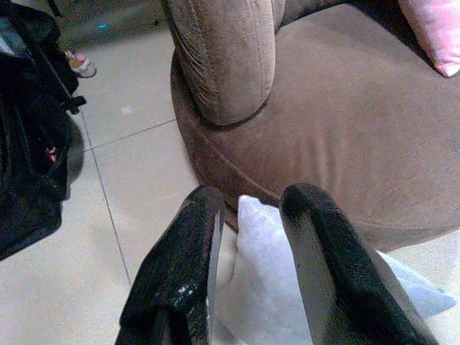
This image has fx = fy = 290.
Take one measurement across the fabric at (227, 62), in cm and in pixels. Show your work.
Physical size ≈ 13.3 cm
Endpoints: (180, 62), (274, 62)
Apparent size = 274 - 180 = 94 px
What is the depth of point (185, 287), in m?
0.06
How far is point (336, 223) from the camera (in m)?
0.07
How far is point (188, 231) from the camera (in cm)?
7.0
